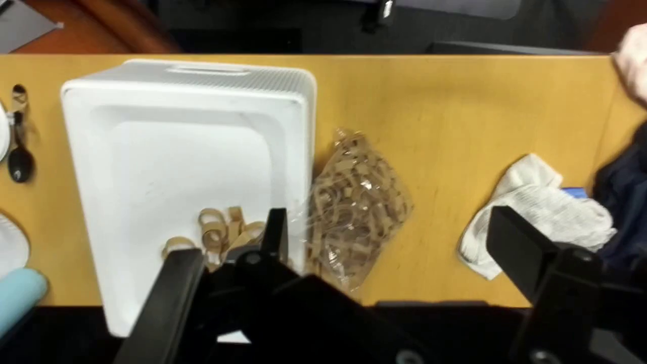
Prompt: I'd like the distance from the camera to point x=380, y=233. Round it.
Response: 49 centimeters

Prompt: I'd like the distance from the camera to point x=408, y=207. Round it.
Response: 54 centimeters

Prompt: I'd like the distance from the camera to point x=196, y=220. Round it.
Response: 46 centimeters

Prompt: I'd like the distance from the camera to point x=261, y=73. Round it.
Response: 48 centimeters

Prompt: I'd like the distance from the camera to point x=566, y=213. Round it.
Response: 54 centimeters

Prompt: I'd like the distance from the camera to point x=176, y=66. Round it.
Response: 49 centimeters

